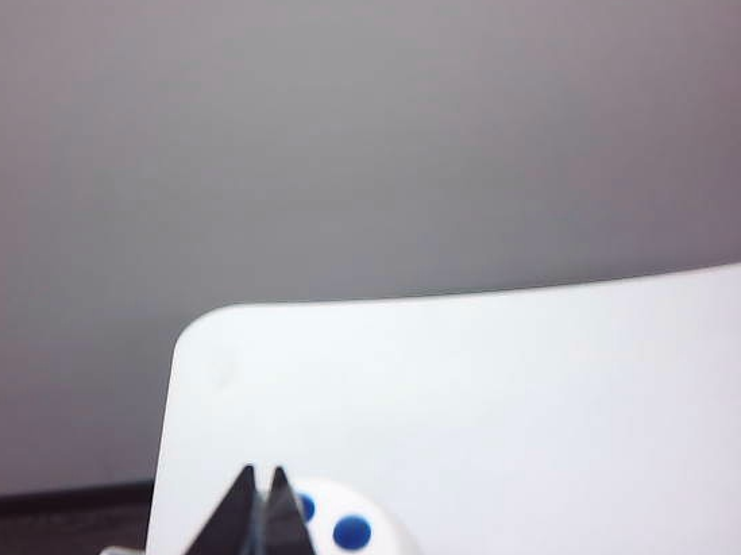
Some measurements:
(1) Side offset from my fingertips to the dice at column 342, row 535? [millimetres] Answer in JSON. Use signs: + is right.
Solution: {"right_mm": 17}
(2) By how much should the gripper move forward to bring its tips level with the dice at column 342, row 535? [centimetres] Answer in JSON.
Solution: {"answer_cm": 9.0}
